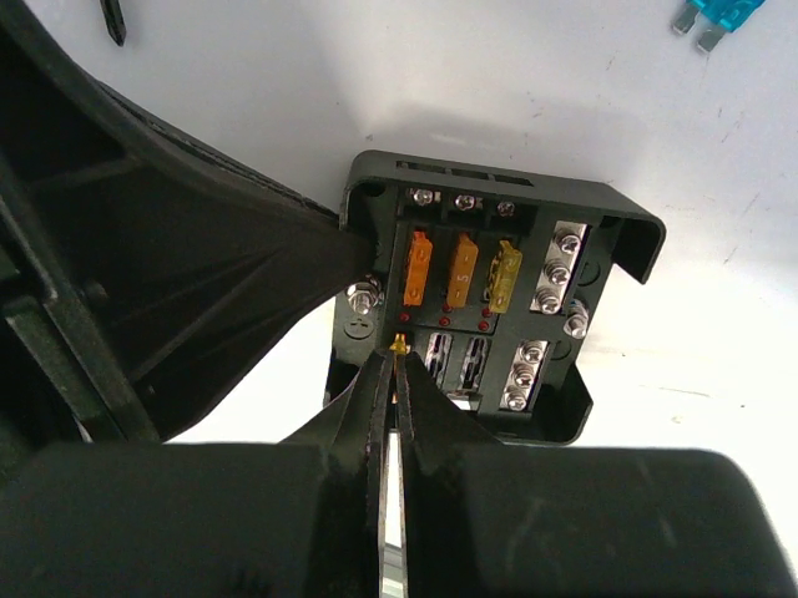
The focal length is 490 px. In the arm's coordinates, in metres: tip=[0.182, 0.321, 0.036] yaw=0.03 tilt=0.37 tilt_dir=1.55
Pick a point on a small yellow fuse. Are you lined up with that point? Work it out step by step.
Small yellow fuse: at (505, 267)
Where the gripper would land: (384, 337)
Offset right in the image ≈ 0.036 m
Offset up in the image ≈ 0.028 m
Image right, in the arm's axes = (cos(yaw), sin(yaw)) = (cos(0.03), sin(0.03)) = (1.000, 0.030)
Image up, in the arm's axes = (-sin(yaw), cos(yaw)) = (-0.030, 1.000)
Move = offset right × image right + offset up × image up = 0.036 × (1.000, 0.030) + 0.028 × (-0.030, 1.000) = (0.035, 0.029) m
Goal = tip + move = (0.182, 0.321) + (0.035, 0.029) = (0.217, 0.350) m
Length of the move = √(0.035² + 0.029²) = 0.045 m
Lined up (within 0.02 m)? 0.045 ≥ 0.02, so no
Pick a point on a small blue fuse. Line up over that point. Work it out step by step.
Small blue fuse: at (721, 25)
Where the gripper would land: (384, 337)
Offset right in the image ≈ 0.099 m
Offset up in the image ≈ 0.089 m
Image right, in the arm's axes = (cos(yaw), sin(yaw)) = (cos(0.03), sin(0.03)) = (1.000, 0.030)
Image up, in the arm's axes = (-sin(yaw), cos(yaw)) = (-0.030, 1.000)
Move = offset right × image right + offset up × image up = 0.099 × (1.000, 0.030) + 0.089 × (-0.030, 1.000) = (0.096, 0.092) m
Goal = tip + move = (0.182, 0.321) + (0.096, 0.092) = (0.278, 0.413) m
Length of the move = √(0.096² + 0.092²) = 0.133 m
Lined up to begin with (within 0.02 m)? 0.133 ≥ 0.02, so no
